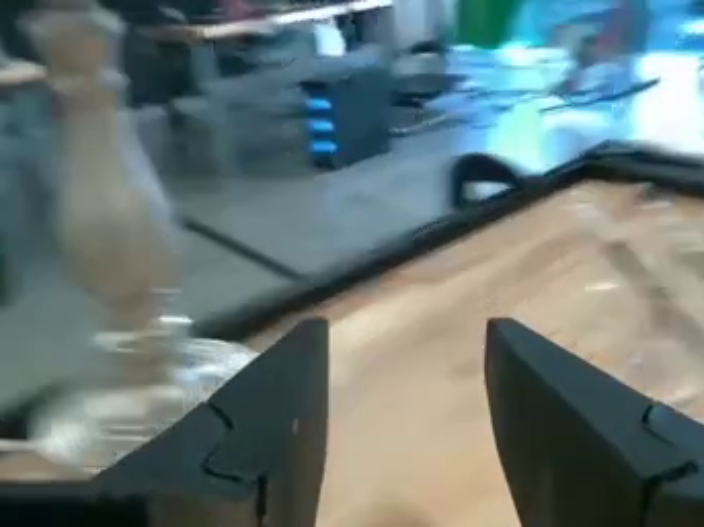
Q1. In this picture, how far from the camera is the spot at pixel x=282, y=206? [centimeters] Digits only.
A1. 335

Q2. In this picture, how far from the camera is the spot at pixel x=109, y=370? [centimeters] Digits only.
A2. 38

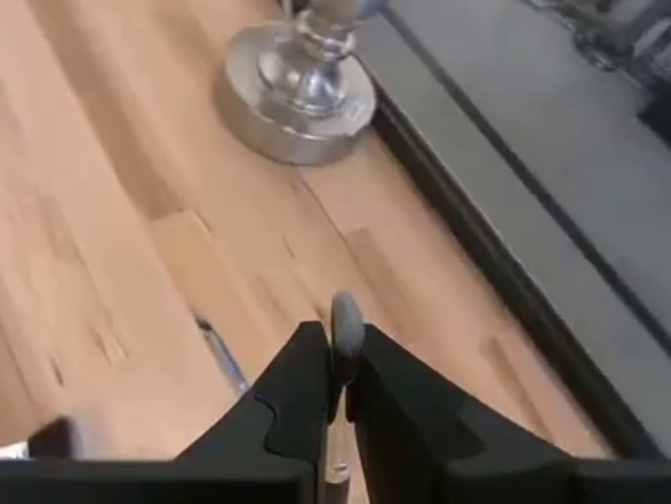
Q3. In this picture, how far from the camera is the spot at pixel x=136, y=199? [centimeters] Digits only.
A3. 35

Q4. In this picture, how far from the camera is the spot at pixel x=16, y=419? [centimeters] Digits only.
A4. 26

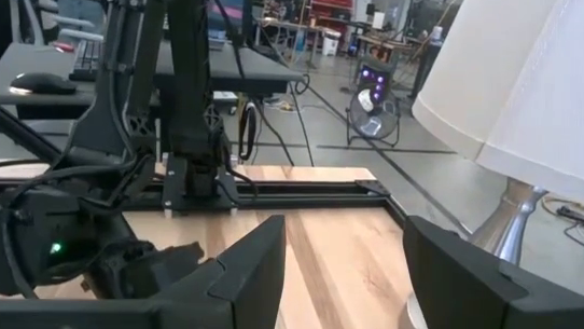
Q5. In this picture, how far from the camera is the spot at pixel x=554, y=97? [centimeters] Digits only.
A5. 20

Q6. In this picture, how far from the camera is the spot at pixel x=294, y=79? [centimeters] Digits only.
A6. 107

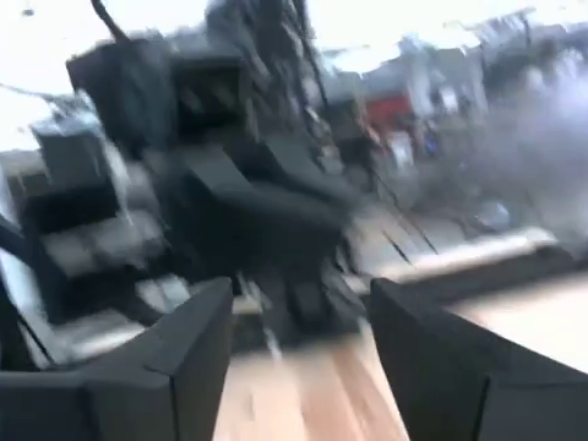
Q7. In this picture, how far from the camera is the spot at pixel x=295, y=388? [centimeters] Digits only.
A7. 38

Q8. In this picture, how far from the camera is the spot at pixel x=309, y=326? [centimeters] Digits only.
A8. 46

